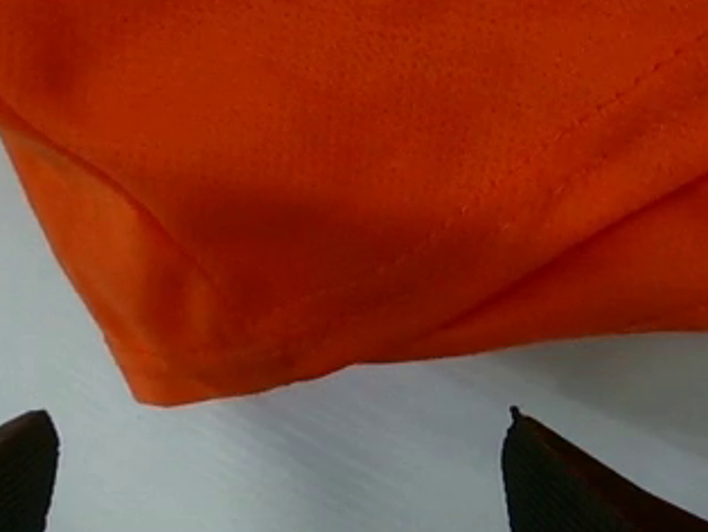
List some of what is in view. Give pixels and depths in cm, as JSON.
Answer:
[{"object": "orange shirt", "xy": [427, 59], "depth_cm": 13.4}]

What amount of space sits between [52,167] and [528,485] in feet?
0.328

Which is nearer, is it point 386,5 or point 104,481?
point 386,5

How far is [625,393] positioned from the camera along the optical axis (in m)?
0.158

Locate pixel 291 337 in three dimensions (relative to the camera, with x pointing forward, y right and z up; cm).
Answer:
(15.7, -1.1, -1.3)

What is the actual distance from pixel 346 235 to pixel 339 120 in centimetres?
1.9

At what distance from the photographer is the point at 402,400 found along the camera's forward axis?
17.4 centimetres

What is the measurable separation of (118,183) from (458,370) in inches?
2.80

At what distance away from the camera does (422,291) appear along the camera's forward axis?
0.480ft

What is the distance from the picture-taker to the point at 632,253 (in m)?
0.137

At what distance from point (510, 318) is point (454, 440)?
3.7 centimetres

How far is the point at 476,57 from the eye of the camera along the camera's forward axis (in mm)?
132

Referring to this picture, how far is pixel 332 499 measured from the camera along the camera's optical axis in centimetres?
18.8

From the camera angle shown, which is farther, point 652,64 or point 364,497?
point 364,497

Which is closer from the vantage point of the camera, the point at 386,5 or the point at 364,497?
the point at 386,5

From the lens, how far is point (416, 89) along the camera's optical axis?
13.6 cm

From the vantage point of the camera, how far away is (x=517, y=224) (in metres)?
0.137

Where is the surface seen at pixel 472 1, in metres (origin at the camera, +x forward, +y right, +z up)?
(0.130, 0.017, 0.038)
